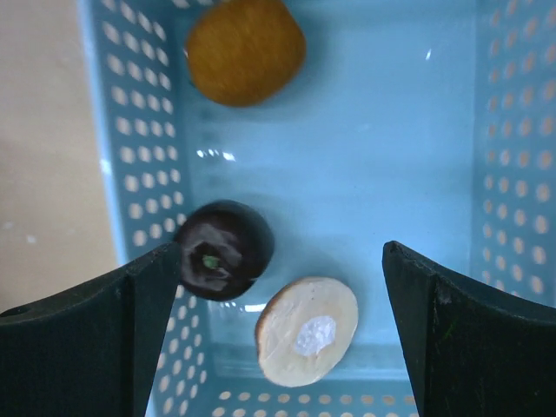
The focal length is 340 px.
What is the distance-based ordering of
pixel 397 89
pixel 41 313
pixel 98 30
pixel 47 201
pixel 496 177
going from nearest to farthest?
pixel 41 313
pixel 98 30
pixel 496 177
pixel 397 89
pixel 47 201

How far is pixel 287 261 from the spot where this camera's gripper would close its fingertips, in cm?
10.0

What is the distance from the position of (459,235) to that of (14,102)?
338mm

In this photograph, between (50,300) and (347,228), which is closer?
(50,300)

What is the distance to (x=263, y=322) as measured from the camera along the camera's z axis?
8.00 inches

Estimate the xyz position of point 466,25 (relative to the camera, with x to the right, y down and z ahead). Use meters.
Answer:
(0.110, -0.114, 0.204)

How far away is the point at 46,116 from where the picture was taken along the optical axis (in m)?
0.26

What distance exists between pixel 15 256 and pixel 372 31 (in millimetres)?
325

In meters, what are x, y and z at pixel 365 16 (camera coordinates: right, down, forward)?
(0.051, -0.123, 0.211)

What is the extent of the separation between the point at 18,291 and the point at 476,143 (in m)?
0.37

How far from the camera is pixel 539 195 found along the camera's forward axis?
6.01 inches

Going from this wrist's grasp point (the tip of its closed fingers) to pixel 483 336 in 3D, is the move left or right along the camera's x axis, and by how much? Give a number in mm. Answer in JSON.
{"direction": "right", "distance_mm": 46}

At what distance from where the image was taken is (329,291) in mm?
216

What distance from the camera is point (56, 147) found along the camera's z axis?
0.26 m

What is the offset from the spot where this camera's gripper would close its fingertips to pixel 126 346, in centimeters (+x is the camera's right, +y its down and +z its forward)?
(-4.5, 2.3, -5.1)

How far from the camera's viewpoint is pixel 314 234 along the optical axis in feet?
0.79

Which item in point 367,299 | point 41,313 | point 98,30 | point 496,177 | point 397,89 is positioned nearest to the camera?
point 41,313

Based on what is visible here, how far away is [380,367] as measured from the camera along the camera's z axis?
0.832 feet

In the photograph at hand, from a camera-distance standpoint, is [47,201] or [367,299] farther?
[47,201]

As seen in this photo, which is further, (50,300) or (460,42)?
(460,42)

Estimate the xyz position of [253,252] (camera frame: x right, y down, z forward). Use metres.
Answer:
(-0.018, 0.023, 0.197)

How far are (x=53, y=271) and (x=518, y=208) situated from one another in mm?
330

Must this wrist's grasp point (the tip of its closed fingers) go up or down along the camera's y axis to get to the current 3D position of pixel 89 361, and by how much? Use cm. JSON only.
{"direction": "down", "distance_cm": 1.9}

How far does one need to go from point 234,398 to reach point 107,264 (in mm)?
143

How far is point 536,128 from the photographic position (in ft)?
0.50

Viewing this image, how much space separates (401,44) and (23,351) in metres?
0.23

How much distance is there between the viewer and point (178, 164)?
23.0cm
